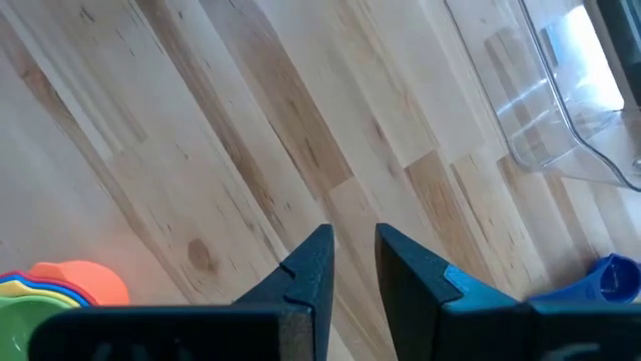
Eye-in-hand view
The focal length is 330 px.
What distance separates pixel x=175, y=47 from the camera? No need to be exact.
Looks like 27 cm.

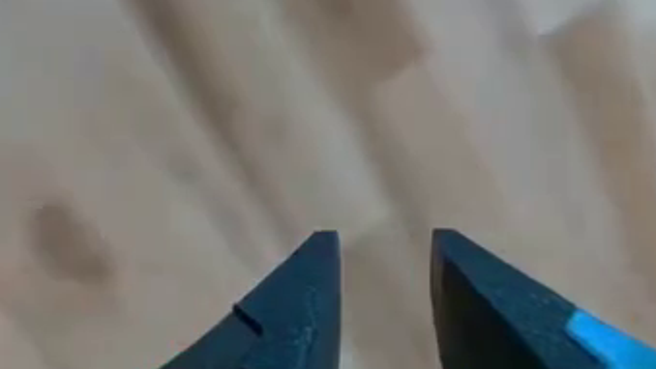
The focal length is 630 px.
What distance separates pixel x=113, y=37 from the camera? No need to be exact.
Looks like 21 cm.

